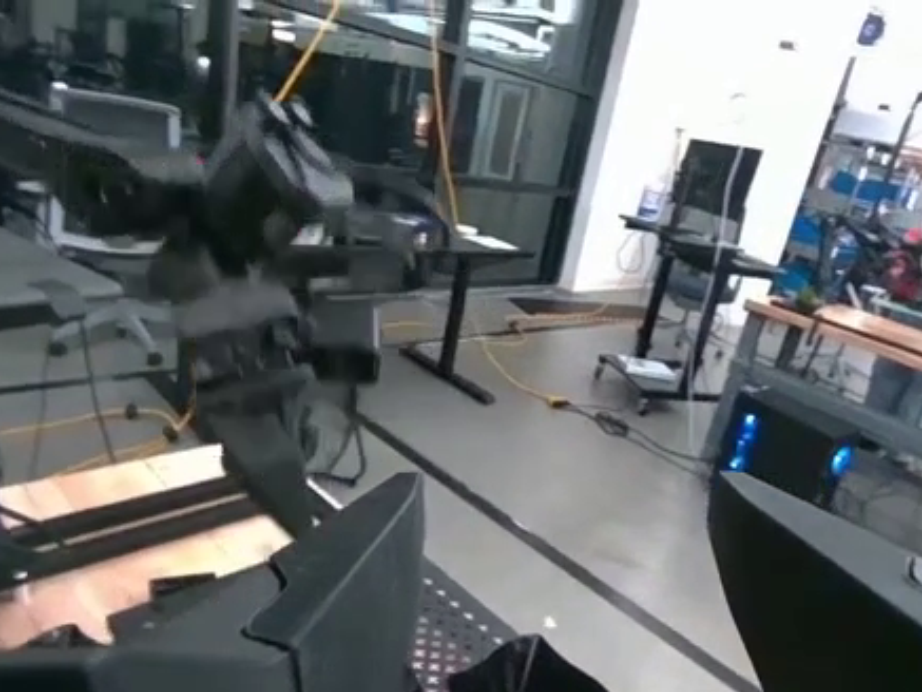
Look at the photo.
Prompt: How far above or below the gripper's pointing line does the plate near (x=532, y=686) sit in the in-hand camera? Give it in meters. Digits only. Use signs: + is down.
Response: 0.299

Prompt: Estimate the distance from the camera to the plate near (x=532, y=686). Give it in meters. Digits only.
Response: 0.459

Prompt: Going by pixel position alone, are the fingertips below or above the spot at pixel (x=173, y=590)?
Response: above

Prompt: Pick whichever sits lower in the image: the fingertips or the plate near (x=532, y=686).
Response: the plate near (x=532, y=686)

